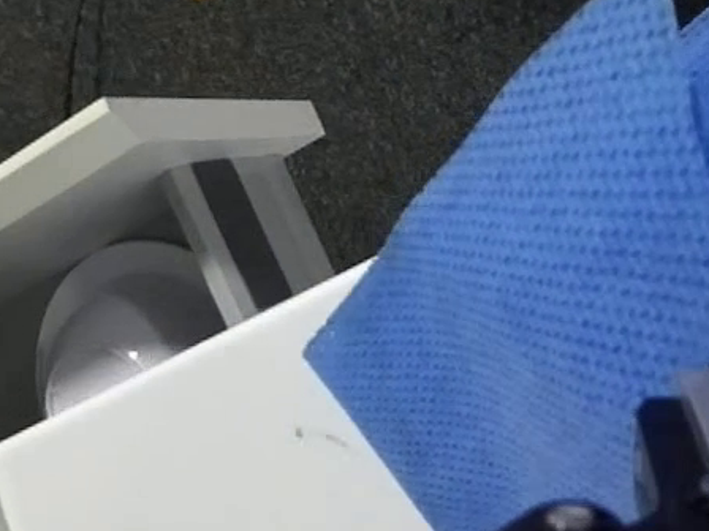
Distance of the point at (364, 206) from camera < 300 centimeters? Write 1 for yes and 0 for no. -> 1
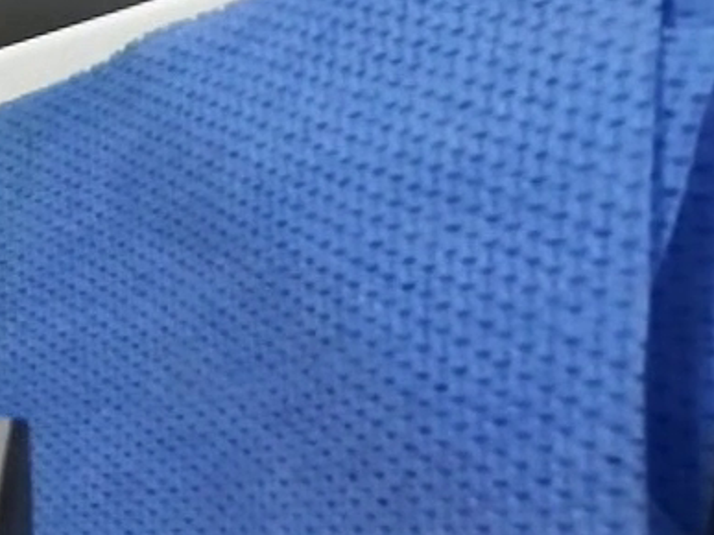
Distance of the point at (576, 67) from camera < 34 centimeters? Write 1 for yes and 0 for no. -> 1
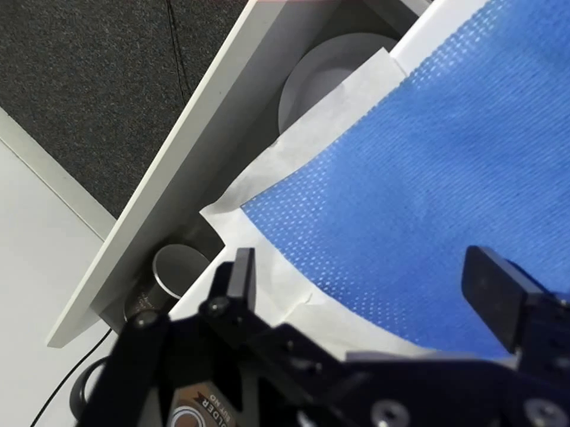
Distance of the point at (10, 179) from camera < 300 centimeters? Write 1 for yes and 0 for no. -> 1
